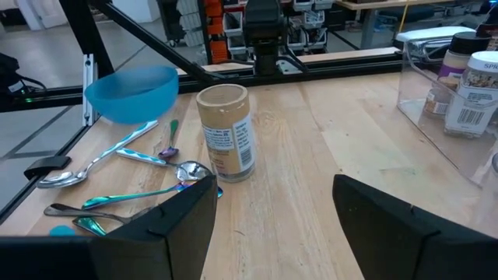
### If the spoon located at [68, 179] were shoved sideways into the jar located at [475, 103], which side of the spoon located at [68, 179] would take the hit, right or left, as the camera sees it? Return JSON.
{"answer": "right"}

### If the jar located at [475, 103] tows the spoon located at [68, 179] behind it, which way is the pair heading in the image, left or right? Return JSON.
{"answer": "right"}

